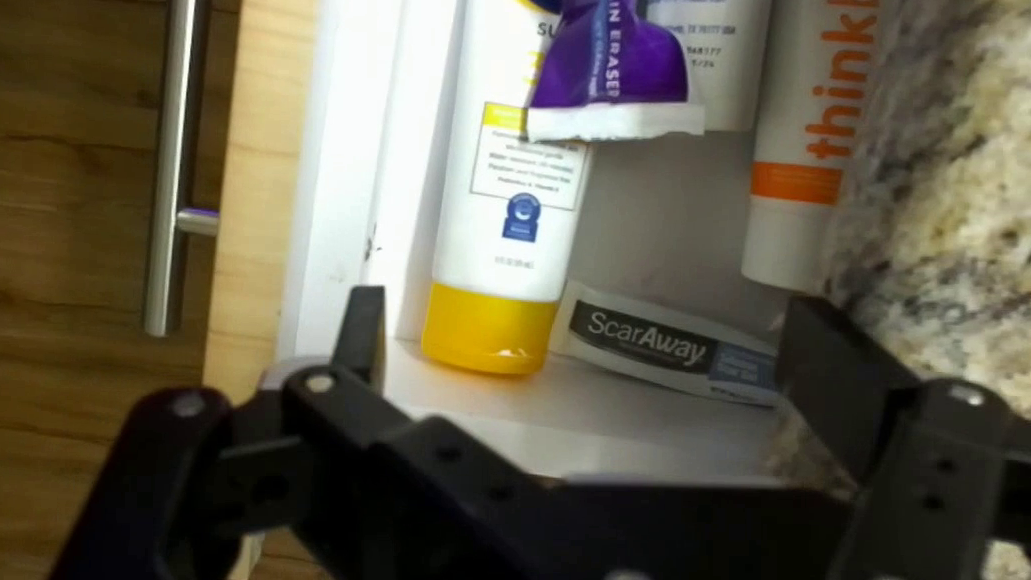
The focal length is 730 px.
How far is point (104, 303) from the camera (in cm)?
103.7
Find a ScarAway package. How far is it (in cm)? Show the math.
Position in the image: (654, 344)
Edges: (659, 384), (680, 312)
Apparent size = √((680 - 659)² + (384 - 312)²) = 75 px
Actual size ≈ 2.6 cm
Depth = focal length × actual size / apparent size = 730 × 2.6 / 75 = 25.3 cm
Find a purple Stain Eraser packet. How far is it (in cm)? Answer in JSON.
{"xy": [614, 91], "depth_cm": 20.5}
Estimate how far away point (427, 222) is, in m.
0.255
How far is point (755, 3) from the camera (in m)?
0.206
